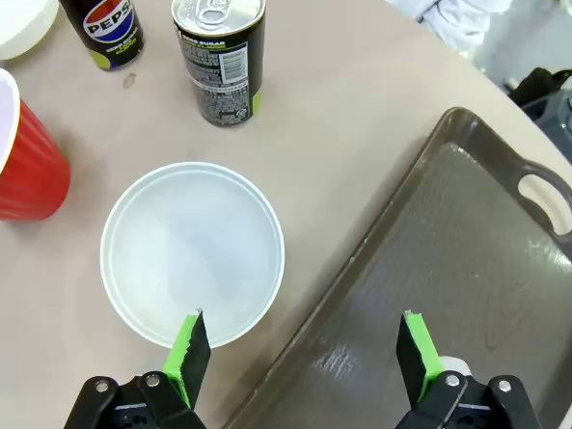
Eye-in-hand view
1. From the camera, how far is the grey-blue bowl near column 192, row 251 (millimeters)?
About 246 millimeters from the camera.
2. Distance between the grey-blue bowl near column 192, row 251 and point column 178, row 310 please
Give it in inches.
About 1.8 inches, straight-line.
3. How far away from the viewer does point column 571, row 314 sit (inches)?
That's 10.1 inches.
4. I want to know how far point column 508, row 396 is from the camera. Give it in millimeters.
Its depth is about 76 millimeters.
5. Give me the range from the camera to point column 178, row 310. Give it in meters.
0.236 meters from the camera.
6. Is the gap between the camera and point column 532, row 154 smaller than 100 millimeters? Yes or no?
No.
